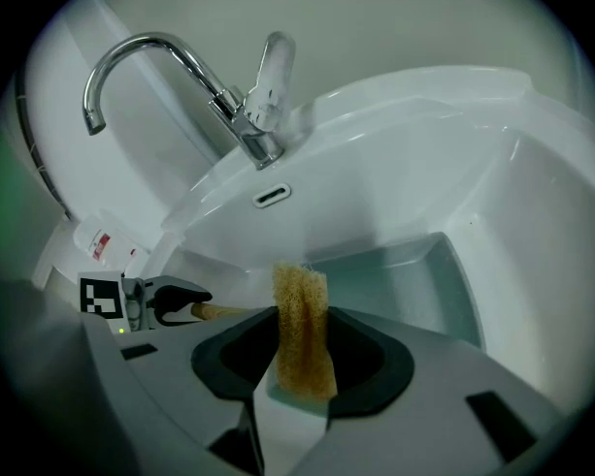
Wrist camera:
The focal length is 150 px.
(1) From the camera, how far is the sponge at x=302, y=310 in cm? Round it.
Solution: 10 centimeters
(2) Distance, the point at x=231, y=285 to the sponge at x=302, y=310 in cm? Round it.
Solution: 25 centimeters
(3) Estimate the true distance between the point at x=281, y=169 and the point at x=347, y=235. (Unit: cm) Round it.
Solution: 11 centimeters
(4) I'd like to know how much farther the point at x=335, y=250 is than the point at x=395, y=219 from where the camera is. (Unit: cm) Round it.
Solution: 5 centimeters
